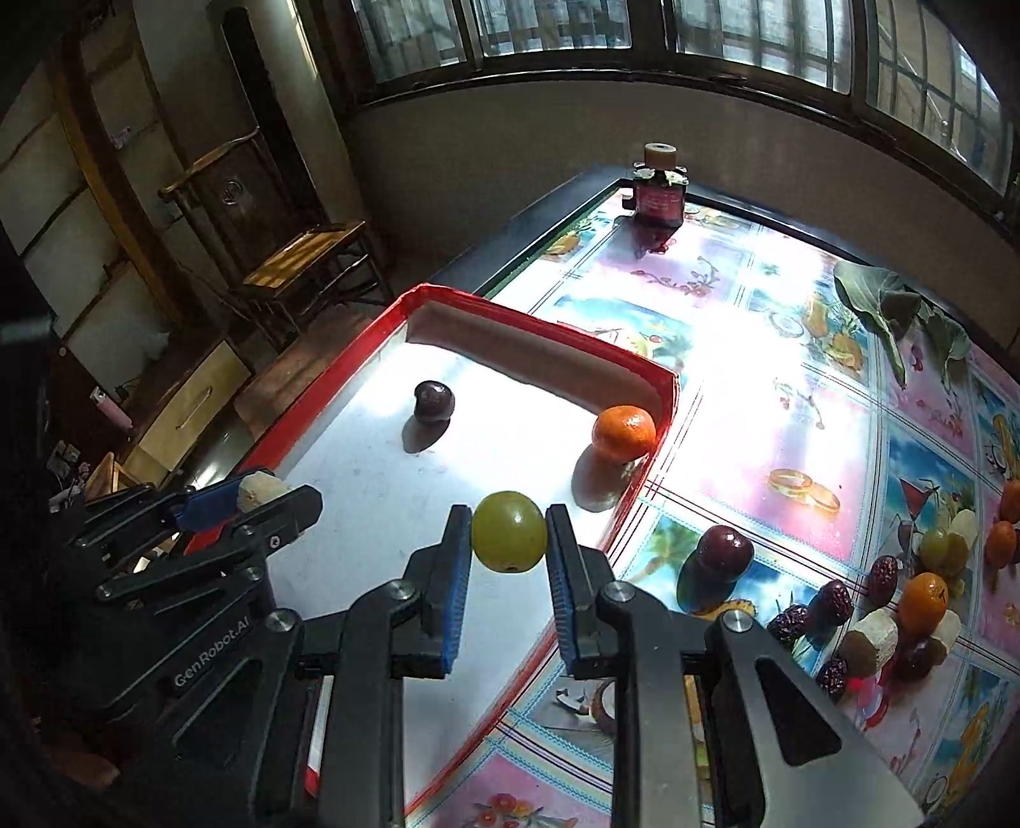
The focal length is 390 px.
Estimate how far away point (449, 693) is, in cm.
15.5
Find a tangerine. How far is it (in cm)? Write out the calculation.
Pixel: (625, 429)
Edge pixels: (591, 434), (655, 434)
Apparent span = 655 − 591 = 64 px
Actual span ≈ 3.4 cm
Depth = focal length × actual span ÷ apparent span = 390 × 3.4 ÷ 64 = 20.7 cm
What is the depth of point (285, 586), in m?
0.194
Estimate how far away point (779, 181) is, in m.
0.708
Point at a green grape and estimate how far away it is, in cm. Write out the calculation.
Pixel: (508, 524)
Edge pixels: (509, 491), (509, 572)
Apparent span = 572 − 491 = 81 px
Actual span ≈ 2.4 cm
Depth = focal length × actual span ÷ apparent span = 390 × 2.4 ÷ 81 = 11.6 cm
